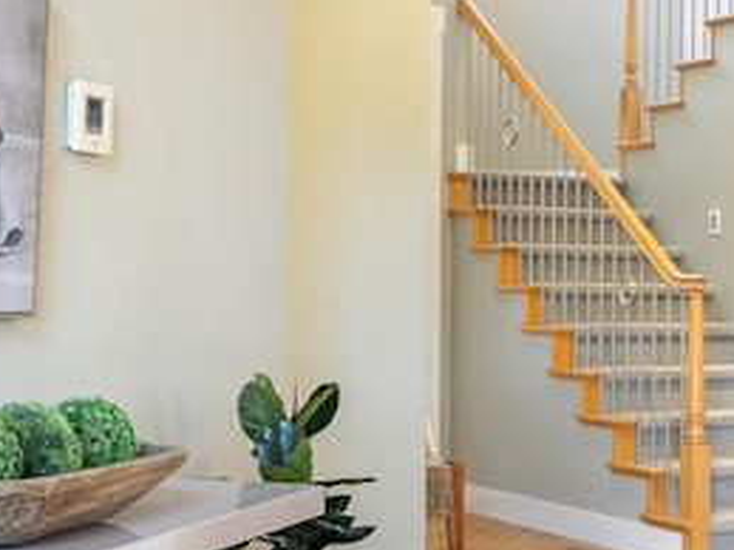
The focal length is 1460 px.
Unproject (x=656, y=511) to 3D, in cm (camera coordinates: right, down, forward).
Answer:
(120, 98, 605)

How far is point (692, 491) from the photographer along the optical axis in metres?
5.90

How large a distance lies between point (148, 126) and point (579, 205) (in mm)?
4623

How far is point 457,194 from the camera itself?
7.27 meters

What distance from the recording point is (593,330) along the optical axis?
6679 millimetres

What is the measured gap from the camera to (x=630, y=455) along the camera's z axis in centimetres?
622

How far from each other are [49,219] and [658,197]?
5836 millimetres

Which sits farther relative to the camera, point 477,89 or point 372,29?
point 477,89

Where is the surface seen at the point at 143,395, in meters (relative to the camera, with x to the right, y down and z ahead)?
(-0.44, 0.24, 2.88)

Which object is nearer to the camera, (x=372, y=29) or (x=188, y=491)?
(x=188, y=491)

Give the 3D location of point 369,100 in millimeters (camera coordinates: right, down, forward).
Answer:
(9, -569, 4793)

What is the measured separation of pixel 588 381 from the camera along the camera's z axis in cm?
647

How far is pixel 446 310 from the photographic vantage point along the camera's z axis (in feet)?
23.8

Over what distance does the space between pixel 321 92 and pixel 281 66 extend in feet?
4.18

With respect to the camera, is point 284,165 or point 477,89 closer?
point 284,165

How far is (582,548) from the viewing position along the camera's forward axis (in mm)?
6279

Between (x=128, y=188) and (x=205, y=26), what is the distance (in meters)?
0.47

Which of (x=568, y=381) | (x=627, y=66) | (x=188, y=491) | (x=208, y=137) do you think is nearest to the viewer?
(x=188, y=491)

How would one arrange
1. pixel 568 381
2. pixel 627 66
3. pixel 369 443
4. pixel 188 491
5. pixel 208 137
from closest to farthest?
1. pixel 188 491
2. pixel 208 137
3. pixel 369 443
4. pixel 568 381
5. pixel 627 66

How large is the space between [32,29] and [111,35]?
0.32 meters

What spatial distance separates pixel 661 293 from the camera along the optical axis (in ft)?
22.2

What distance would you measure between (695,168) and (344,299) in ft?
11.7

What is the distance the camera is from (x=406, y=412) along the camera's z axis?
481 cm
